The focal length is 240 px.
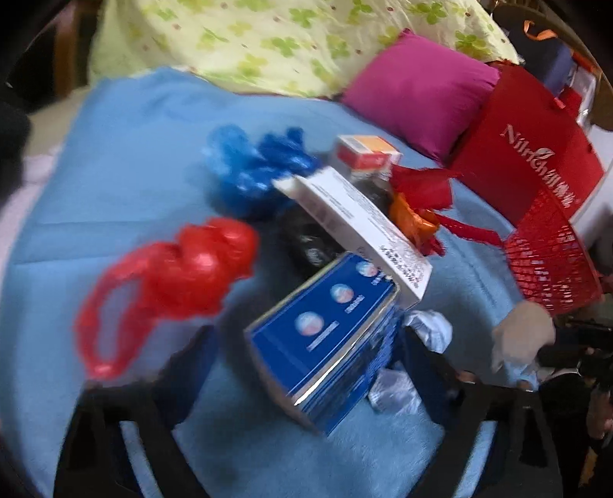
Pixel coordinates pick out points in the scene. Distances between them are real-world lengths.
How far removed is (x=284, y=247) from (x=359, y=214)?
79 millimetres

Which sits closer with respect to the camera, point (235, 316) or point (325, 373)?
point (325, 373)

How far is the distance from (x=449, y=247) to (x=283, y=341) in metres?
0.247

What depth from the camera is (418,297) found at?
118 mm

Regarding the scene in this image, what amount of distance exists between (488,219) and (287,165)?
407 mm

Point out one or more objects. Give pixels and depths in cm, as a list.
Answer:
- blue box (326,346): 9.1 cm
- light blue blanket (125,160): 22.6 cm
- crumpled blue plastic bag (256,168): 18.7 cm
- orange wrapper (413,218): 15.0 cm
- magenta pillow (419,90): 40.8 cm
- white box (361,226): 13.1 cm

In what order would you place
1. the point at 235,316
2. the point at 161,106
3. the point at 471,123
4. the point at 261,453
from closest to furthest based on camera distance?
the point at 261,453 → the point at 235,316 → the point at 161,106 → the point at 471,123

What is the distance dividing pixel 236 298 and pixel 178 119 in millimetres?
356

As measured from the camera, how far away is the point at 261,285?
168 mm

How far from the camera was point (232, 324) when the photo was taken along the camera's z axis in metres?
0.142

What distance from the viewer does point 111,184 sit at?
0.638 ft

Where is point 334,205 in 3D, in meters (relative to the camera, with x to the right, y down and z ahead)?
(0.016, -0.025, 0.133)

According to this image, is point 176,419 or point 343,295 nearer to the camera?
point 176,419

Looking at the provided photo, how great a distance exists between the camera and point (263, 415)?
0.110 meters

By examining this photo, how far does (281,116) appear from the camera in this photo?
0.404 metres

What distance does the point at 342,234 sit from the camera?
13.3 cm

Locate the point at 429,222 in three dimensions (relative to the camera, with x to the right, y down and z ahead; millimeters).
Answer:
(86, -20, 151)

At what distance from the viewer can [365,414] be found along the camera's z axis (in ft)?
0.403
